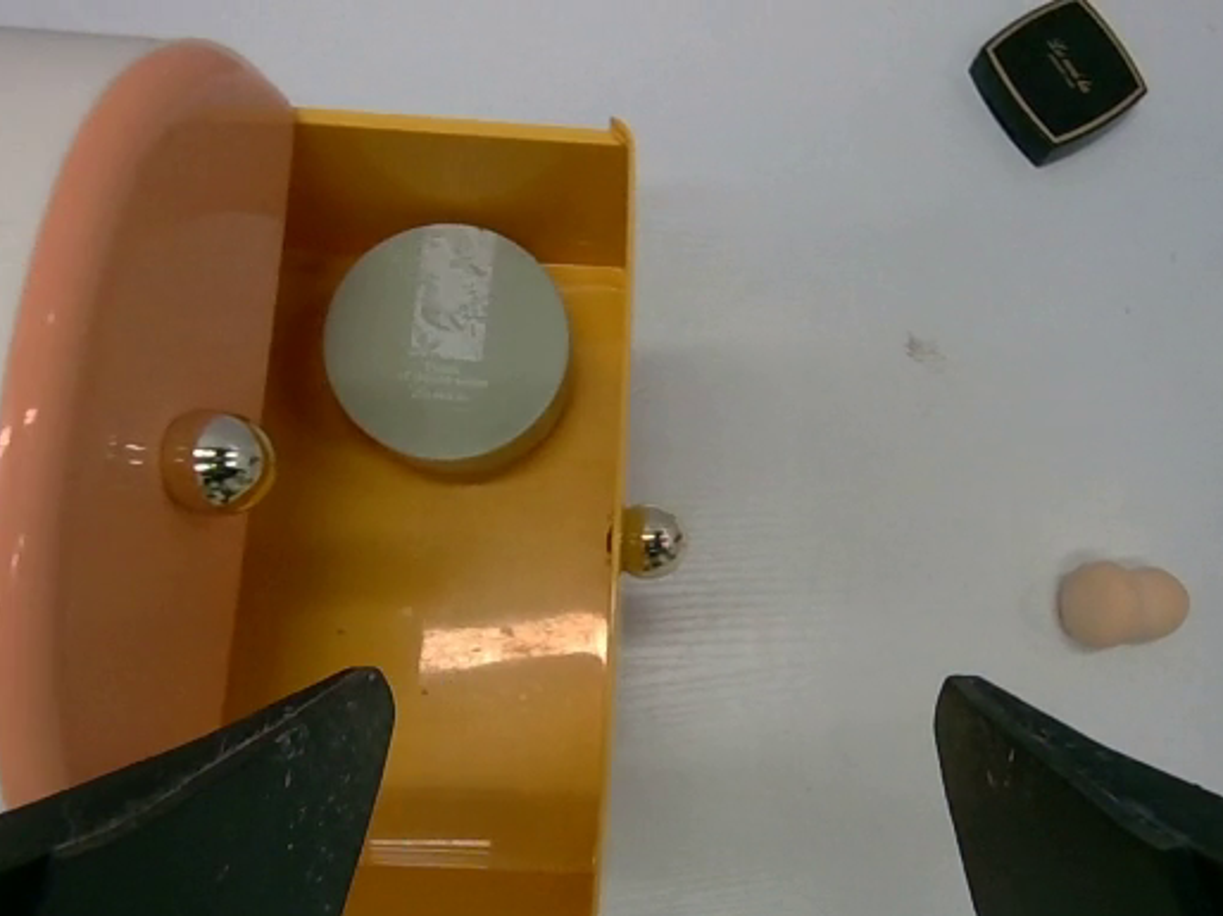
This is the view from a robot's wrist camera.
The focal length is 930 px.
On a crowded shelf, which would be easier to squeeze into a gap, the silver knob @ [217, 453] or the round compact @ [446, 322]? Answer: the silver knob
With a depth crop keeping only points closer than some threshold, which of the silver knob or the round compact could be kept while the other is removed? Answer: the silver knob
Would the silver knob get closer to the centre if the camera's view shifted left? Answer: yes
Which way should the wrist shift in the image, left or right, to go from hovering above the silver knob to hovering above the round compact? Answer: right
If you rescaled a life-size picture of the silver knob to the real size of the round compact, would it get bigger? Answer: yes
